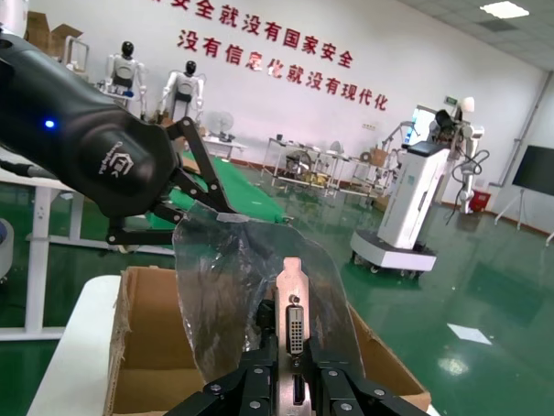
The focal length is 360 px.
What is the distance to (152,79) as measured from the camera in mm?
5684

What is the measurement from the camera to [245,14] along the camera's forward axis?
584.2 centimetres

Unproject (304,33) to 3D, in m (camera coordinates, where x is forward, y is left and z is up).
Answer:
(6.138, -0.467, 2.974)

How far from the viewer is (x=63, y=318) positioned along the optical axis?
1.630m

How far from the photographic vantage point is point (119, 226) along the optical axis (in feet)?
0.908

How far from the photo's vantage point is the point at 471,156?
297.0cm

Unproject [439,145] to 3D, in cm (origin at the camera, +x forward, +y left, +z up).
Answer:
(308.2, -138.7, 53.7)

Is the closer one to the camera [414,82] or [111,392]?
[111,392]

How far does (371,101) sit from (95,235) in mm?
5569

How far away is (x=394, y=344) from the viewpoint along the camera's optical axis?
2.171 metres

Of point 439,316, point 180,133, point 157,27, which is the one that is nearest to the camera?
point 180,133

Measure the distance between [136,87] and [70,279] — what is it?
382.7cm

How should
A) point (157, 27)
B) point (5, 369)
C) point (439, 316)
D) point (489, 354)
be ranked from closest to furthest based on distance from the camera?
point (5, 369), point (489, 354), point (439, 316), point (157, 27)

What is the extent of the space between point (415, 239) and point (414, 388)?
306.3cm

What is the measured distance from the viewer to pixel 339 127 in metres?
6.654

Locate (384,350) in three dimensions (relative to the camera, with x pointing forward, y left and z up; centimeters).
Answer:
(43.6, -13.1, -17.4)

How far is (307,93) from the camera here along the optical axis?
251.79 inches

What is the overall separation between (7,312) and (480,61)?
26.497 ft

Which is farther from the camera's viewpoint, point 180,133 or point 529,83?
point 529,83

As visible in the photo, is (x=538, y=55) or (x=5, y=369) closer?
(x=5, y=369)

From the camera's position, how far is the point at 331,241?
3888 millimetres

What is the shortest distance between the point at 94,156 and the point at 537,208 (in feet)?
25.650

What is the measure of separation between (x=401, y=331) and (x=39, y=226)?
2133 millimetres
